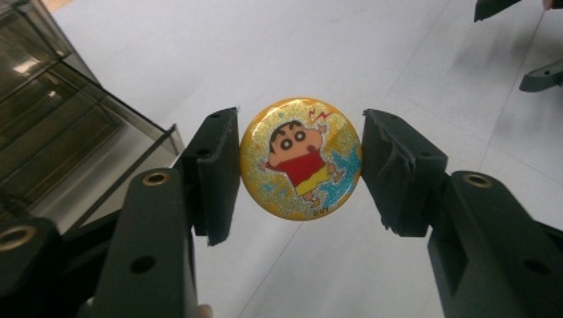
1. Estimate the true distance between the drawer box located at (60, 125) and the badge located at (300, 159).
17.2 cm
2. distance the point at (154, 159) and the point at (302, 241)
10.5 cm
3. Ranking the drawer box located at (60, 125) and the badge located at (300, 159) by distance from the camera, which comes out farther?
The drawer box
4. The point at (234, 166) nearer to the lens than the point at (348, 278)?
Yes
5. Compare the depth of the point at (302, 241) and the point at (263, 61). Which is farther?
The point at (263, 61)
6. Camera distance of the point at (510, 188)?
22.2 cm
7. Next: depth of the point at (329, 288) minus depth of the point at (154, 159).
2.6 cm
8. Please determine how far apart the point at (348, 278) and the point at (329, 288) are.
1.4 cm
